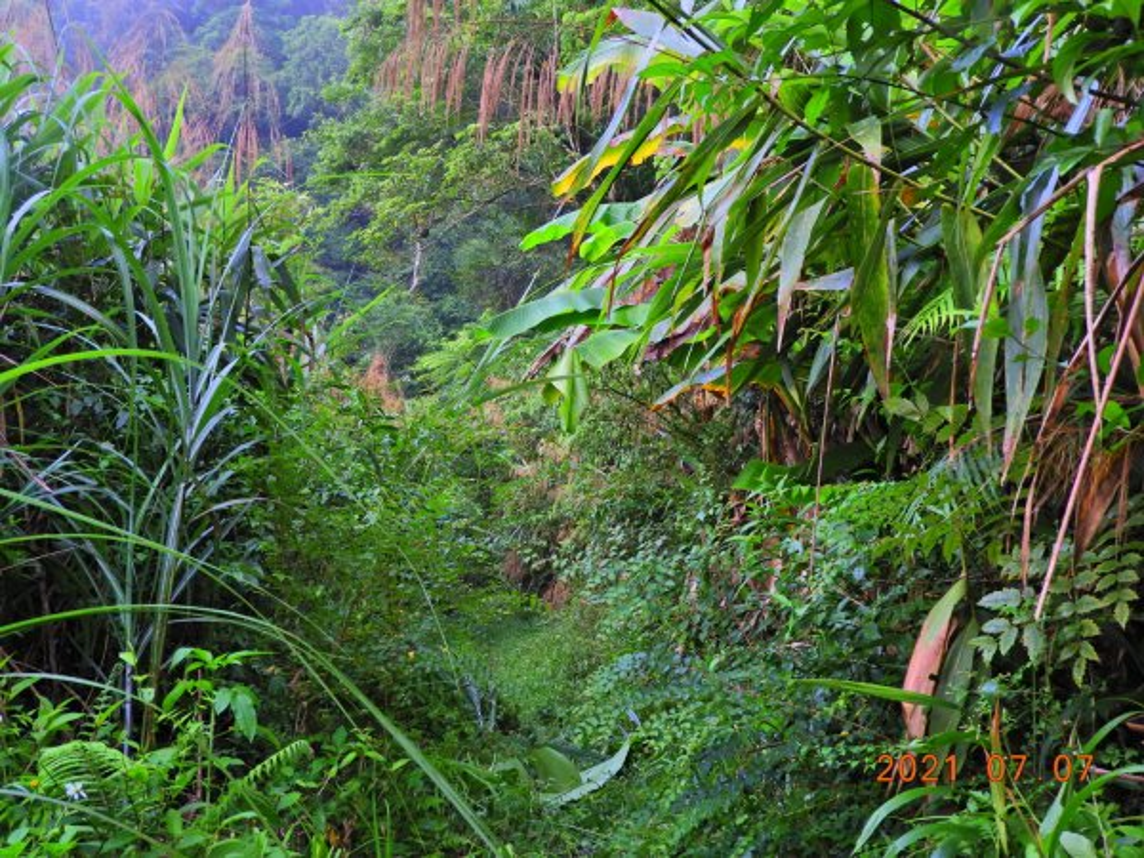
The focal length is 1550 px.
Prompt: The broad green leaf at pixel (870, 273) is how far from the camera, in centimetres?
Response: 266.1 centimetres

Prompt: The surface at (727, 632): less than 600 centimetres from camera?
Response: Yes

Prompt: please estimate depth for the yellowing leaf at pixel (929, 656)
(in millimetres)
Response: 2963 millimetres

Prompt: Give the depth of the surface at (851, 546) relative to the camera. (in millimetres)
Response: 3245 millimetres

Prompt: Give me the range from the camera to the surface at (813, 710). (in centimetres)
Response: 320.4 centimetres

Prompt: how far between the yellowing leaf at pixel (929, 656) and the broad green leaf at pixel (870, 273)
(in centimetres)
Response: 78.5 centimetres

